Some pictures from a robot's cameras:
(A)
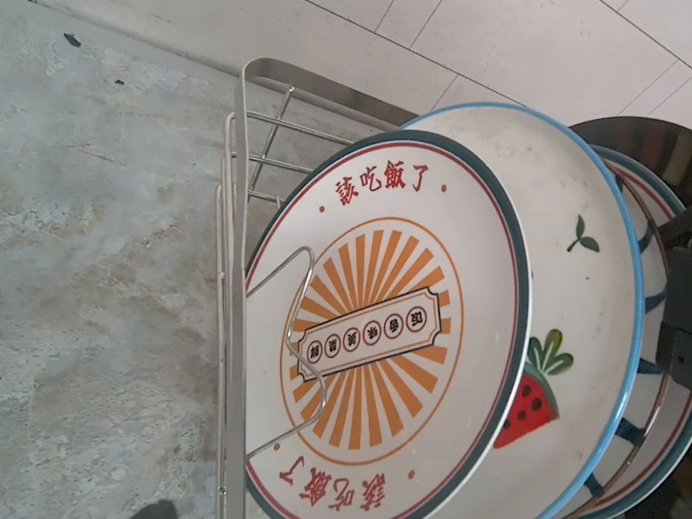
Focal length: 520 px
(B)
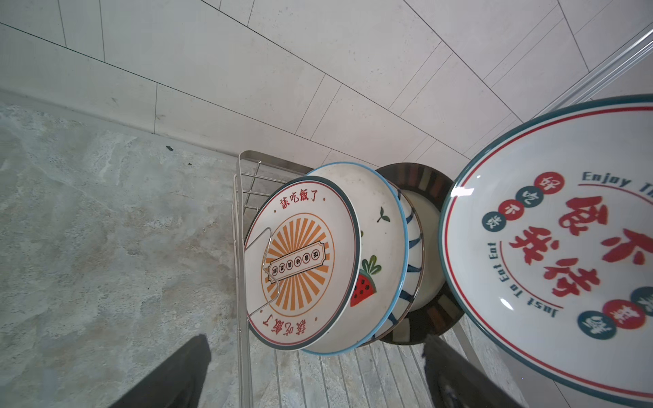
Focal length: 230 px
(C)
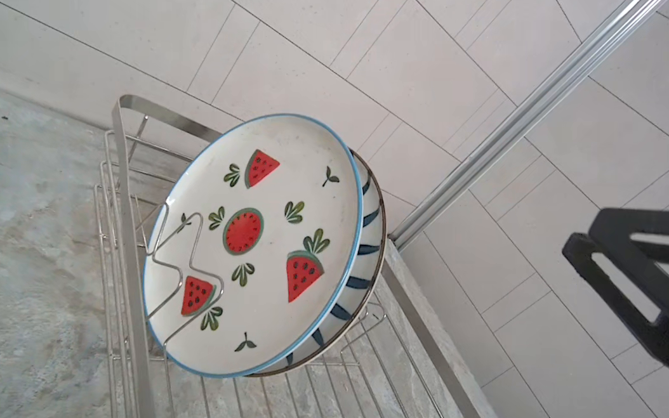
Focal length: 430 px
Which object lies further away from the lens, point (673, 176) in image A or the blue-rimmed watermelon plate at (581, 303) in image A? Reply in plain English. For point (673, 176) in image A versus the blue-rimmed watermelon plate at (581, 303) in image A, the deeper object is point (673, 176) in image A.
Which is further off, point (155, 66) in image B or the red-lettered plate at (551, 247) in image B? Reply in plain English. Given point (155, 66) in image B and the red-lettered plate at (551, 247) in image B, the farther one from the lens is point (155, 66) in image B.
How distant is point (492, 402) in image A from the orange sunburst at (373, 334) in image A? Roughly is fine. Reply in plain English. Between the orange sunburst at (373, 334) in image A and point (492, 402) in image A, the distance is 8 cm.
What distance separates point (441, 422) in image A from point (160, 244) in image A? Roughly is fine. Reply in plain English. A string stretched from point (441, 422) in image A to point (160, 244) in image A would measure 21 cm.
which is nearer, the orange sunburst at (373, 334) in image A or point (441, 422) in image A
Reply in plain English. Comparing how far the orange sunburst at (373, 334) in image A and point (441, 422) in image A are from the camera, the nearer is point (441, 422) in image A.
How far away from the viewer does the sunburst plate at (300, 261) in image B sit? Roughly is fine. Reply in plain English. Looking through the camera, the sunburst plate at (300, 261) in image B is about 26 cm away.
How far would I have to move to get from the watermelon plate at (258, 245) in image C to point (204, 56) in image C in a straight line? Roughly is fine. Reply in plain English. The estimated distance from point (204, 56) in image C to the watermelon plate at (258, 245) in image C is 30 cm.
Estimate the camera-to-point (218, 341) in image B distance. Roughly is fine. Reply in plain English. The distance between the lens and point (218, 341) in image B is 26 cm.
